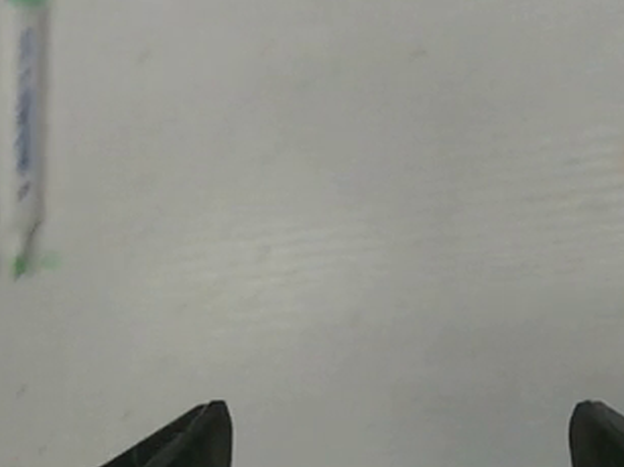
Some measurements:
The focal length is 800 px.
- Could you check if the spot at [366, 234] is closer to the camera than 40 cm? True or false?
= true
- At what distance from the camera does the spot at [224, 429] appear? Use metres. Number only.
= 0.146
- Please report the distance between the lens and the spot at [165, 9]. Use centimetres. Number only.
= 31.5
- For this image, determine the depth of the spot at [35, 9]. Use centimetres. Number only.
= 33.8
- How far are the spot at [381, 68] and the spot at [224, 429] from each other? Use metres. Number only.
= 0.169
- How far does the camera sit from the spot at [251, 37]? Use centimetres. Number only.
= 30.1
